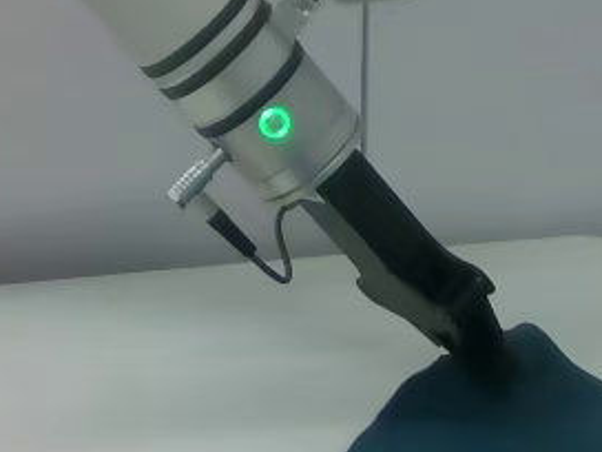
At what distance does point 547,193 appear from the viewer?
0.935 metres

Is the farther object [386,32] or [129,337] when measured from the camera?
[386,32]

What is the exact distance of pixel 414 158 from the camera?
903 mm

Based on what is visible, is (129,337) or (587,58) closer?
(129,337)

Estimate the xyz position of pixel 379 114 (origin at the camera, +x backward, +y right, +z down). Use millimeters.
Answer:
(-887, 52, -74)

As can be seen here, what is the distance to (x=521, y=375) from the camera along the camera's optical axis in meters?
0.668

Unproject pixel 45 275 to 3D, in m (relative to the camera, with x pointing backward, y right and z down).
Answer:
(-0.873, -0.165, 0.032)

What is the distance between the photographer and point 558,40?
0.898 metres

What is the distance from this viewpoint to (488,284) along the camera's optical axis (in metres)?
0.659

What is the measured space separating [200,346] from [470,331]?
0.532ft

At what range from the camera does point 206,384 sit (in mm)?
690

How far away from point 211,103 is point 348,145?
0.228ft

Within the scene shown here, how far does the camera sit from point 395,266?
64.3 centimetres

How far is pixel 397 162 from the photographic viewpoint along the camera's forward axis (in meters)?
0.902

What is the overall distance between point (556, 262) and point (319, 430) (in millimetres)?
292

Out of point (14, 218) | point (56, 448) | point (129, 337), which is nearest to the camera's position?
point (56, 448)

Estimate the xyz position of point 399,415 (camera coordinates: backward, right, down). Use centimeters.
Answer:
(-63.8, 4.7, 9.1)

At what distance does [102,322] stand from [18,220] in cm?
11.9

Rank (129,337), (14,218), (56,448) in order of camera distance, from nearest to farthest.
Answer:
1. (56,448)
2. (129,337)
3. (14,218)

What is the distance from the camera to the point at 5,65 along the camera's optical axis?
0.824 meters

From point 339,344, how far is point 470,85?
0.239m

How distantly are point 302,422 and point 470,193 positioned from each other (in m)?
0.319

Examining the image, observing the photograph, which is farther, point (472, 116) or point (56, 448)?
point (472, 116)
